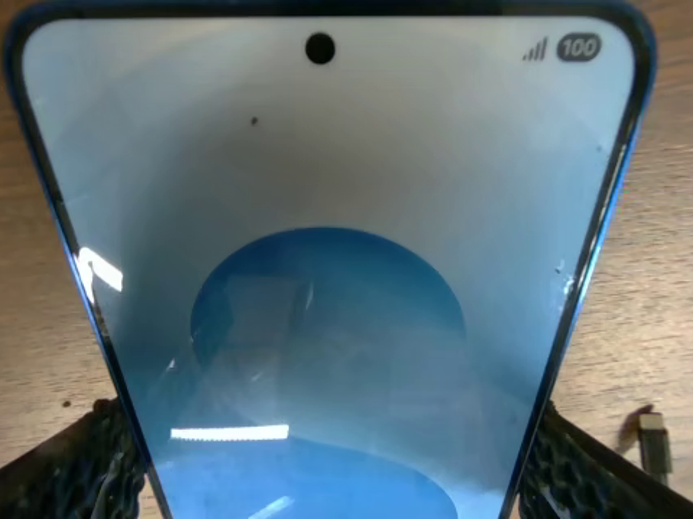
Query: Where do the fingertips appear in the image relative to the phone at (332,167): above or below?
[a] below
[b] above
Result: [a]
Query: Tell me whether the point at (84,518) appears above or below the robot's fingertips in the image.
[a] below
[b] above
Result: [a]
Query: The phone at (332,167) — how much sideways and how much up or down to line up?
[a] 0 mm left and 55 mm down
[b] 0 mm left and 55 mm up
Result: [b]
